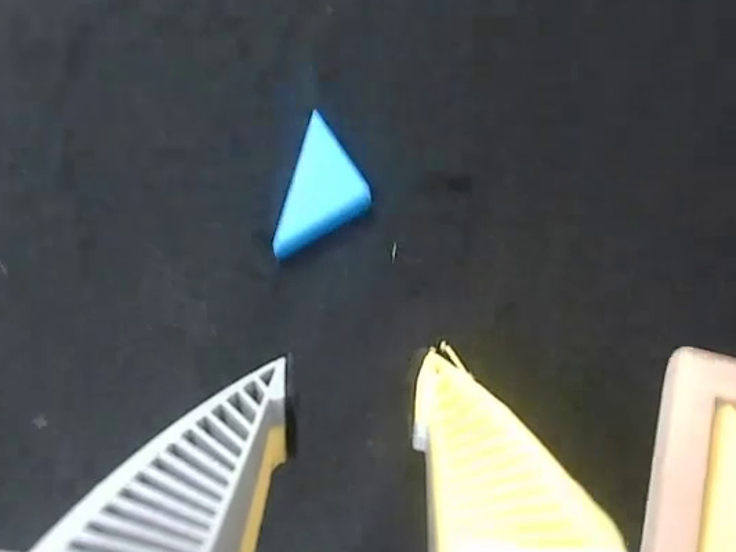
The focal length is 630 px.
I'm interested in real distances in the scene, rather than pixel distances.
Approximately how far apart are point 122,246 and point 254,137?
5.5cm

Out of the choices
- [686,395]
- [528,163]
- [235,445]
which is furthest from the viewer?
[528,163]

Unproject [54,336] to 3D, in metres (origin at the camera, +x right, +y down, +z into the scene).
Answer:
(-0.095, 0.018, 0.186)

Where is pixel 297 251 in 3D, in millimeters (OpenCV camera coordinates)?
(-21, -7, 189)

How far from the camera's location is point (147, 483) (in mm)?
89

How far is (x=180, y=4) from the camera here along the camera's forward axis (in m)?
0.224

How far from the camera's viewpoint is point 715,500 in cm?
16.1

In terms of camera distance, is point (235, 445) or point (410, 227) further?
point (410, 227)

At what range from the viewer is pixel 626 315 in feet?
0.589

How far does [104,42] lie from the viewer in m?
0.220

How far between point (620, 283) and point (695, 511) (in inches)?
2.38

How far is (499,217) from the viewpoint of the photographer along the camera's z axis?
7.48 inches

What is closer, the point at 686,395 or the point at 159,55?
the point at 686,395

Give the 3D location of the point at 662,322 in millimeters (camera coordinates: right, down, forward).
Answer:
(80, 13, 179)

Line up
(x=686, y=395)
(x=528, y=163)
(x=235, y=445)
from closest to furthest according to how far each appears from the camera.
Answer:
(x=235, y=445) < (x=686, y=395) < (x=528, y=163)

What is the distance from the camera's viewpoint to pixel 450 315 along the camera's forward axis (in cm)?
18.1

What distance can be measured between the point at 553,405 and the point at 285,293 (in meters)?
0.080

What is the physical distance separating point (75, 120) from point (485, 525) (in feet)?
0.624

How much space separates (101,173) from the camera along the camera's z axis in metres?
0.202

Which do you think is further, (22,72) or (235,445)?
(22,72)

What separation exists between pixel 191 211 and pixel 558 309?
0.114 metres

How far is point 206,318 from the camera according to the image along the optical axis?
0.184m

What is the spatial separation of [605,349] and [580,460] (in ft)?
0.100
